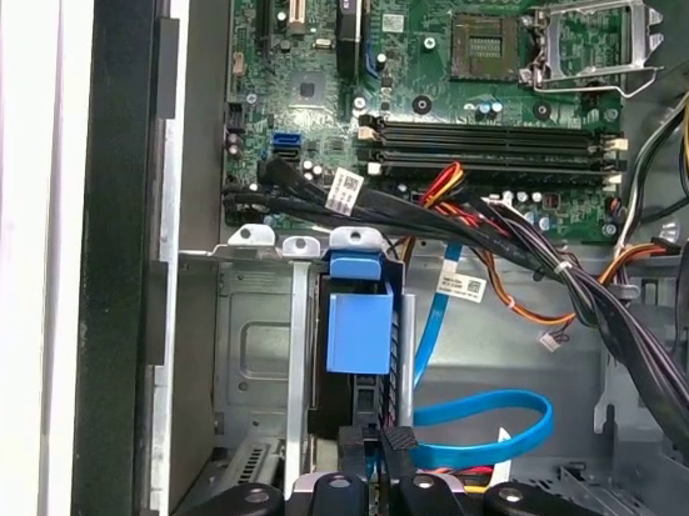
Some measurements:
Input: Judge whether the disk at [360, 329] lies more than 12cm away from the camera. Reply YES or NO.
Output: YES
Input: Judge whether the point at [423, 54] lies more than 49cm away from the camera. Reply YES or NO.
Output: NO
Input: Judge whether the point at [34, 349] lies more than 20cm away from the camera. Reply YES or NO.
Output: YES
